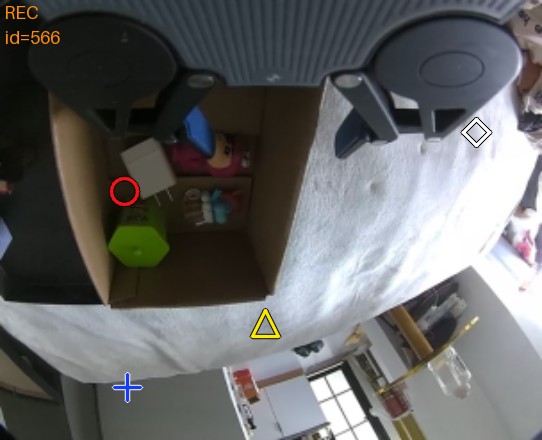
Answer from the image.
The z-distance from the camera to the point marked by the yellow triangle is 47.5 cm.
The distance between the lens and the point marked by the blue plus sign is 105.8 cm.
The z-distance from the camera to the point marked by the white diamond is 33.8 cm.
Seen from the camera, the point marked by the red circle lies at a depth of 19.7 cm.
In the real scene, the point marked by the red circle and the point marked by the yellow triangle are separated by 38.5 cm, point to point.
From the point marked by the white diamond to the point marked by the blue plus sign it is 188.7 cm.
